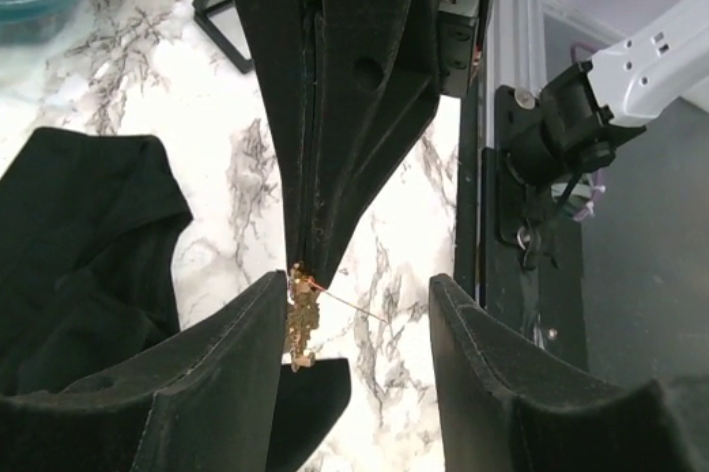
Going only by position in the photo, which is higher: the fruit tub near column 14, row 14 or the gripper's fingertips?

The fruit tub near column 14, row 14.

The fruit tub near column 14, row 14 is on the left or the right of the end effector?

Left.

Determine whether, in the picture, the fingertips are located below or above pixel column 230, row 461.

Above.

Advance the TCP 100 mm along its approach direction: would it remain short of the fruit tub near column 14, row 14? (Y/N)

Y.

